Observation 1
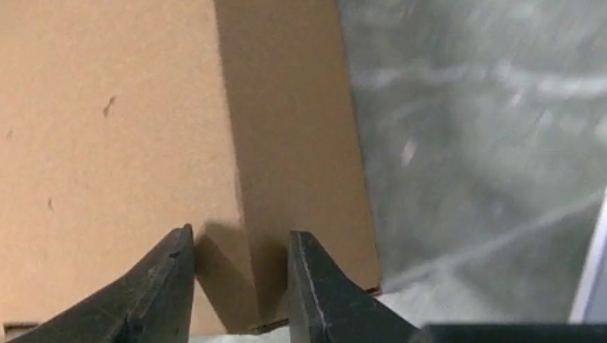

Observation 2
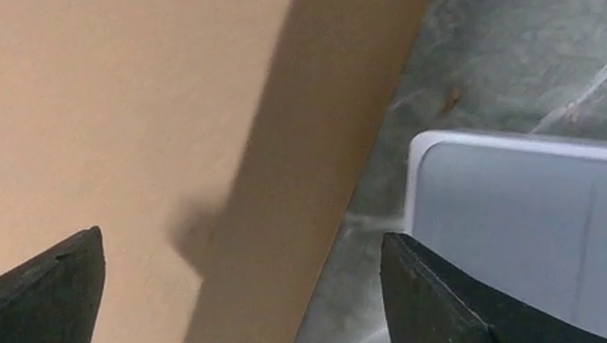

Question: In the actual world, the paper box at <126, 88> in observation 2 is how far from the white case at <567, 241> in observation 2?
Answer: 0.118 m

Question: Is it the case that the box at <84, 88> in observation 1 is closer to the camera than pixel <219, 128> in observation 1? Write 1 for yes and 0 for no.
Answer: 0

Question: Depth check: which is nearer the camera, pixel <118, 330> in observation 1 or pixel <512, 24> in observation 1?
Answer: pixel <118, 330> in observation 1

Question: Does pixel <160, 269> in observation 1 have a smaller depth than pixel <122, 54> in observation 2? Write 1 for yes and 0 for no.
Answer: 1

